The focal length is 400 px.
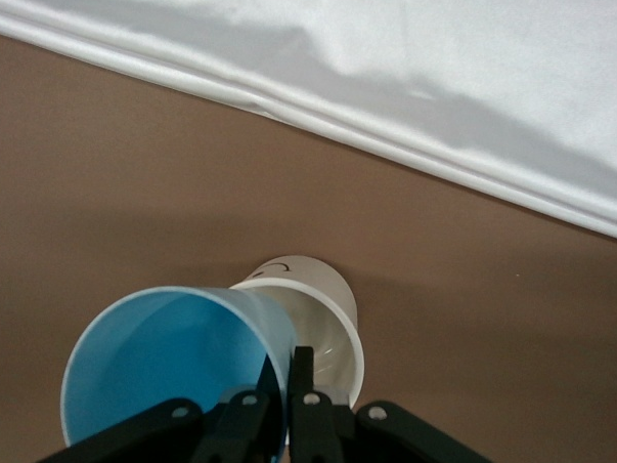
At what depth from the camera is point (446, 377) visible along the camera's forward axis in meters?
0.283

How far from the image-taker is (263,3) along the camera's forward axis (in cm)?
26.2

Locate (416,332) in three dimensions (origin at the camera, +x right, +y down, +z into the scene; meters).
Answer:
(0.077, 0.072, 0.281)

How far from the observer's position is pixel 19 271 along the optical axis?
316mm

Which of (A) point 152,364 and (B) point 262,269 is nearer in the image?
(A) point 152,364

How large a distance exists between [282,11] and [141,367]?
22.9 centimetres

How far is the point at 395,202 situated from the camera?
0.891 feet

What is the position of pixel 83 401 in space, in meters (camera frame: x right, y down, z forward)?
(-0.080, 0.060, 0.140)

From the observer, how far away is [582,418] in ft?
0.899

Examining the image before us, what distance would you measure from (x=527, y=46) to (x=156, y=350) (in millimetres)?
276

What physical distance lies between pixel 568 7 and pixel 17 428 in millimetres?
514

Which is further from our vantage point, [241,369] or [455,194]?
[455,194]

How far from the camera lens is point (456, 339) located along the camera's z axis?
0.913 ft

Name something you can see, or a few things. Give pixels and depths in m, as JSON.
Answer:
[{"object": "blue cup", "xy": [170, 374], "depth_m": 0.183}]

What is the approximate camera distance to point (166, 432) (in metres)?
0.103

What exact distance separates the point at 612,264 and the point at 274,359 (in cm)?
25.0

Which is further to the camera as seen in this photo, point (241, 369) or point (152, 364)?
point (241, 369)

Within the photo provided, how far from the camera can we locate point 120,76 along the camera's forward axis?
28.5 centimetres
